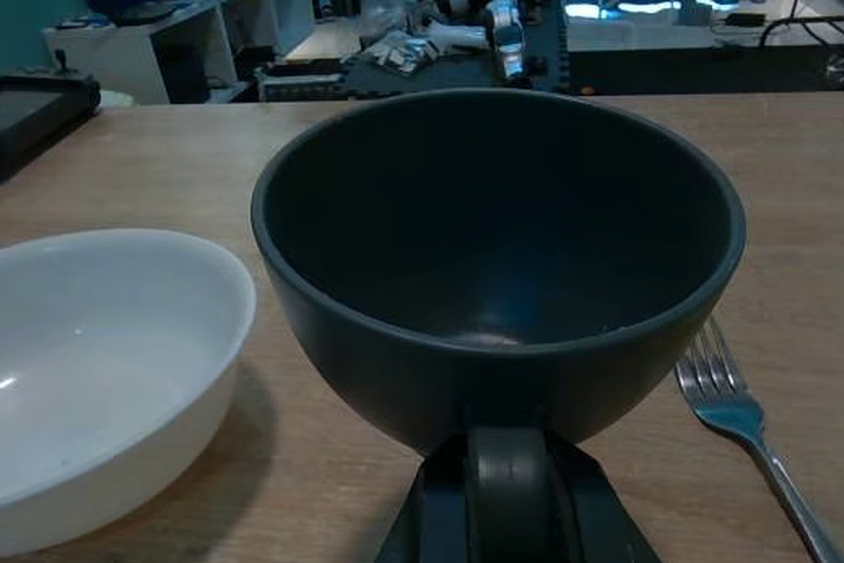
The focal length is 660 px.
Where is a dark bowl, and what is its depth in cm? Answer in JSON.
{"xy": [488, 256], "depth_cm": 16.6}
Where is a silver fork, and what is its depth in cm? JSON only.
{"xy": [709, 376], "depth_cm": 23.1}
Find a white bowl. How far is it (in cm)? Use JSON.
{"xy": [73, 357], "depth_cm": 24.9}
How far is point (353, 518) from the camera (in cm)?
19.2
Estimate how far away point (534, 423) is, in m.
0.101
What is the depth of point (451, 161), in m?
0.155
